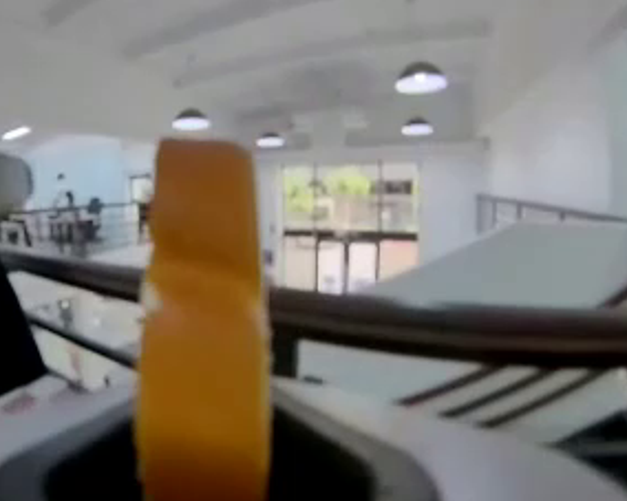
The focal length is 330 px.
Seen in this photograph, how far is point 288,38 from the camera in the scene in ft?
15.790

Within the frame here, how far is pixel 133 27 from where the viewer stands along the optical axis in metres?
3.807

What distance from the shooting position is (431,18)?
4268 mm

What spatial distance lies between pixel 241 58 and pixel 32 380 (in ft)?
19.754

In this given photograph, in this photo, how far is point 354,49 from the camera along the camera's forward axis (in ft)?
16.029

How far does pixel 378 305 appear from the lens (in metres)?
0.493

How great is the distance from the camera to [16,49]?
3045mm

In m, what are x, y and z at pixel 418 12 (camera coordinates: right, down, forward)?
(1.641, -3.185, 4.099)

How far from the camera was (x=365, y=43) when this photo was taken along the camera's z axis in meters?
4.781

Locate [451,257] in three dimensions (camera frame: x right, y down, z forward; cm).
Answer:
(78.5, 4.3, 194.6)

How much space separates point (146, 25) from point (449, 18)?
4.444m

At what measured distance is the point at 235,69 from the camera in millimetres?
5305

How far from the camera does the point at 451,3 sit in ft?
12.582

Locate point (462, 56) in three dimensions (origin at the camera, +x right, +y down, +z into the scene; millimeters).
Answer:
(2641, -3090, 5124)
